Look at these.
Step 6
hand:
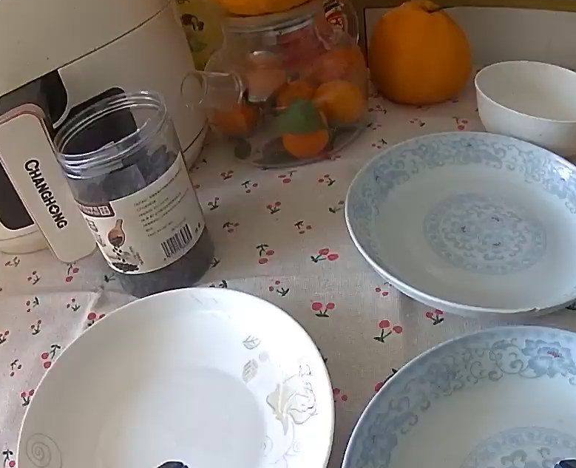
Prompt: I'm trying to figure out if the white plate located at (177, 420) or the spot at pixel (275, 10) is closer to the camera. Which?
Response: the white plate located at (177, 420)

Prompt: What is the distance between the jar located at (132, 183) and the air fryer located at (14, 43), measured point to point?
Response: ~139 mm

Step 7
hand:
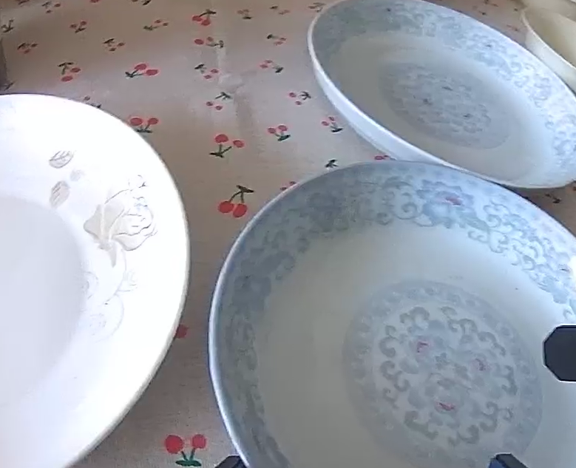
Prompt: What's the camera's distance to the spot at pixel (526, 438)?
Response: ~183 mm

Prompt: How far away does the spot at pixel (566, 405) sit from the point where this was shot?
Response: ~193 mm

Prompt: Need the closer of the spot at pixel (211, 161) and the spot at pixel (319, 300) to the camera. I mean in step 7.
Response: the spot at pixel (319, 300)

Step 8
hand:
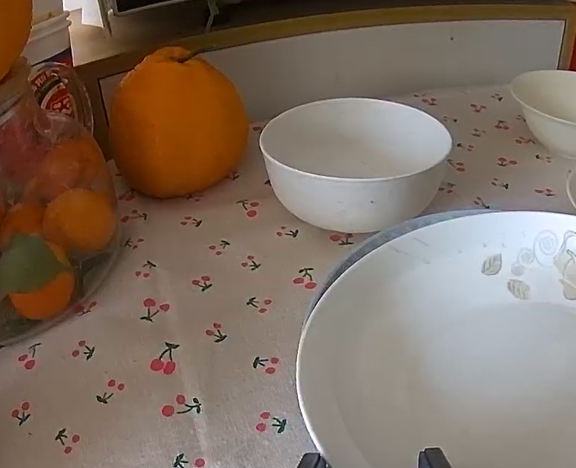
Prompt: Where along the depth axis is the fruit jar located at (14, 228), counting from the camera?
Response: ~265 mm

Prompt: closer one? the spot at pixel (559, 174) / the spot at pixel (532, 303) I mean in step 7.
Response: the spot at pixel (532, 303)

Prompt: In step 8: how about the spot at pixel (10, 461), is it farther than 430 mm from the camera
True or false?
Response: false

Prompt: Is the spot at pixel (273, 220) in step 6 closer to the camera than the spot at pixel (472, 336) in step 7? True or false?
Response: false

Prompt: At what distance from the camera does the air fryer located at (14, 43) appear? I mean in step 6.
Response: ~319 mm

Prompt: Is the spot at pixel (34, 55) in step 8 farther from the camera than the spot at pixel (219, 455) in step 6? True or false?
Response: true

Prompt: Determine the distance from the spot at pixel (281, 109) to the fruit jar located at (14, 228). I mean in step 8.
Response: ~273 mm

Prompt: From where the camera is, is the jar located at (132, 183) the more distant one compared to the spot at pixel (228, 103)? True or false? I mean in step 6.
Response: false

